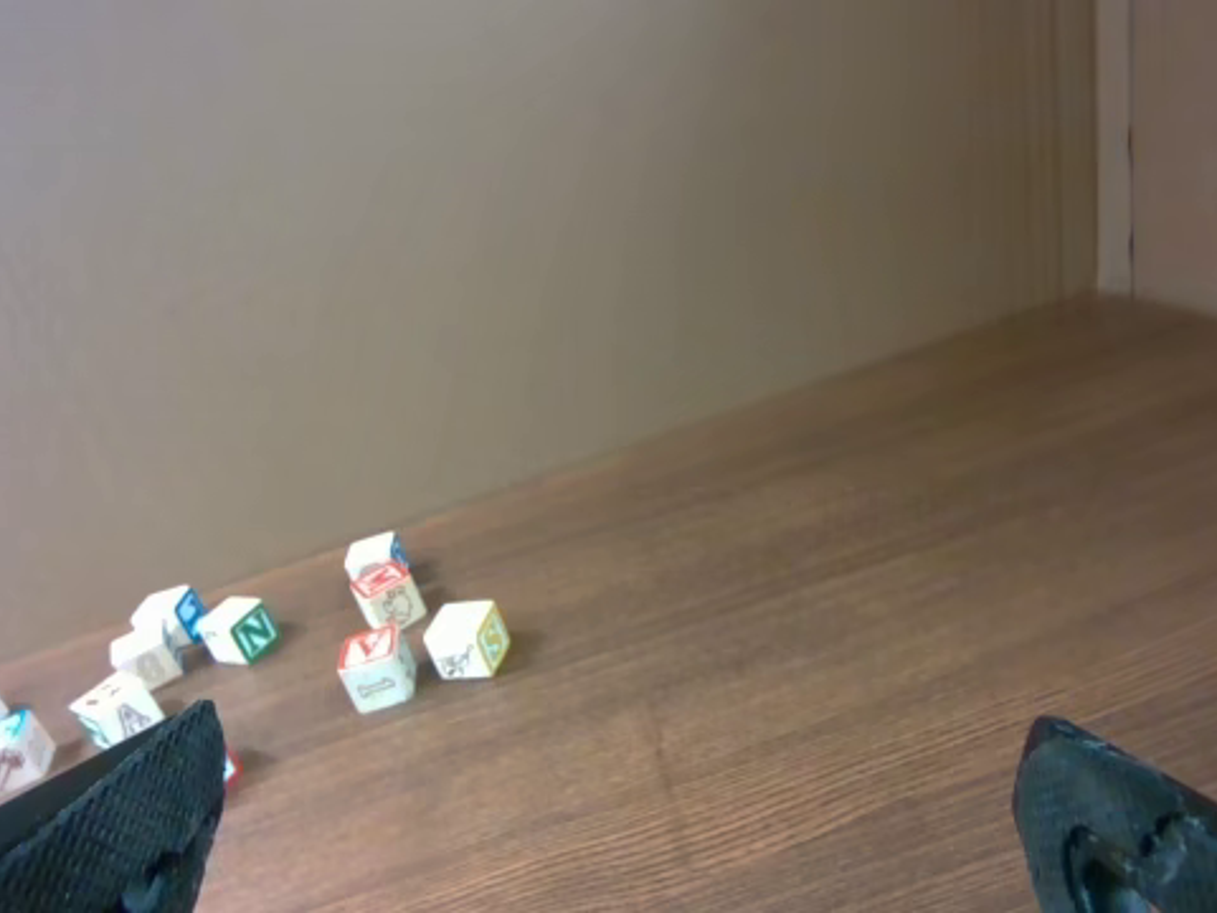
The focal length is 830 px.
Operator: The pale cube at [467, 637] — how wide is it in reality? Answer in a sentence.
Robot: A grasp on the pale cube at [467, 637] requires a jaw opening of about 4.4 cm.
